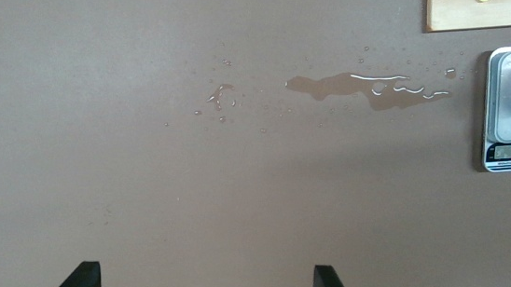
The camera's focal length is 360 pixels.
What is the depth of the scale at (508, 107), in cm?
59.1
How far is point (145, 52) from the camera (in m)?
0.595
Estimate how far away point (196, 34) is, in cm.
58.8
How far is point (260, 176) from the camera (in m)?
0.633
